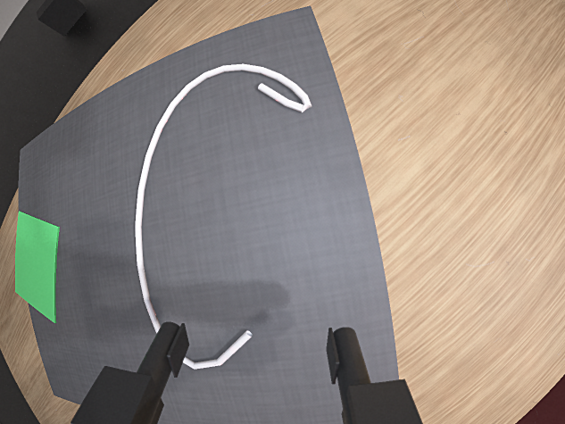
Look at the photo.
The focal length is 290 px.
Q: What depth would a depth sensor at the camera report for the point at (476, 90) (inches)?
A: ~6.5 inches.
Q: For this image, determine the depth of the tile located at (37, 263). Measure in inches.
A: ~9.7 inches.
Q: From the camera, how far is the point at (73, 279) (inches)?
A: ~9.1 inches.
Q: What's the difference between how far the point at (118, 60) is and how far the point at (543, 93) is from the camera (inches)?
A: ~3.5 inches.
